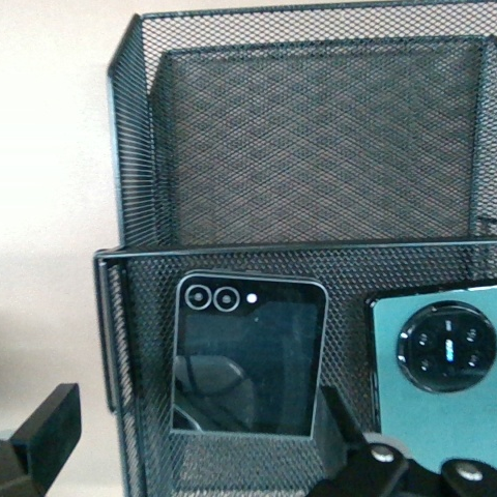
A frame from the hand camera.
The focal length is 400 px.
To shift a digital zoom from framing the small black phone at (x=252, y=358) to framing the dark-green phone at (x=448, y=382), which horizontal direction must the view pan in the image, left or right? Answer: Right
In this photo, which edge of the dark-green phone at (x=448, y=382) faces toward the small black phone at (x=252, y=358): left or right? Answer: Left
